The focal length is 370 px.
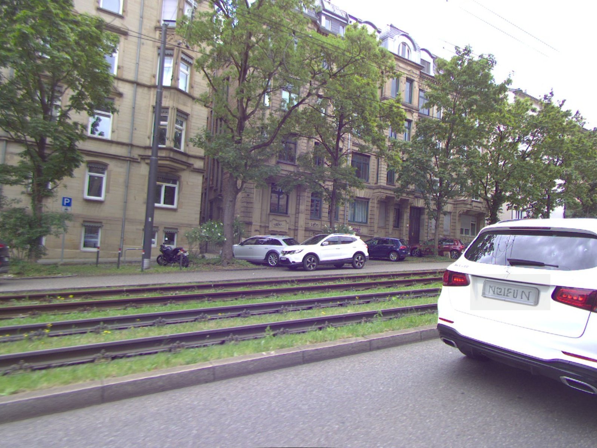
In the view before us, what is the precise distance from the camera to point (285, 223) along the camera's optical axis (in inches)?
1010

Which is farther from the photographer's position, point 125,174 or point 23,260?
point 125,174

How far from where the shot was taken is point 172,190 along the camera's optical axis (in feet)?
90.4

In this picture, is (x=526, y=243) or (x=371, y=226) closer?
(x=526, y=243)

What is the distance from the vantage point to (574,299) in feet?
8.46

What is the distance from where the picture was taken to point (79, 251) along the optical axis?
19407mm

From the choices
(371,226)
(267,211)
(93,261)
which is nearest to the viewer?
(93,261)

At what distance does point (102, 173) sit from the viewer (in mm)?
20368

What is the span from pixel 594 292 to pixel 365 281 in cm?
753

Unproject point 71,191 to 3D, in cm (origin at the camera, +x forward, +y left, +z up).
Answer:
(1938, 1198, 163)

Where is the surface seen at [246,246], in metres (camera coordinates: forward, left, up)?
(19.13, 2.73, -1.11)

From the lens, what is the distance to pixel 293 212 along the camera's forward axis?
26.1m

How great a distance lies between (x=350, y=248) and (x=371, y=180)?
46.1ft

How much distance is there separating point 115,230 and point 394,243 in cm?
1643

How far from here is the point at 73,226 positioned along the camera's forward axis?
19339 millimetres

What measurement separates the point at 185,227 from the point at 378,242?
1205cm

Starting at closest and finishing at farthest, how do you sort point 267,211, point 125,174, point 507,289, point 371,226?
point 507,289 < point 125,174 < point 267,211 < point 371,226

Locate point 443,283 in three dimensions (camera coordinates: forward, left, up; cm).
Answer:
(295, -117, -46)

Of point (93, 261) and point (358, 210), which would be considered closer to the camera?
point (93, 261)

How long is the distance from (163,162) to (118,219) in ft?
13.0

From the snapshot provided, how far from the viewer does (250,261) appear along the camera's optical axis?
58.5 feet

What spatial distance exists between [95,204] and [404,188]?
19.9 metres

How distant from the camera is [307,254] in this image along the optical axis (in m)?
15.9
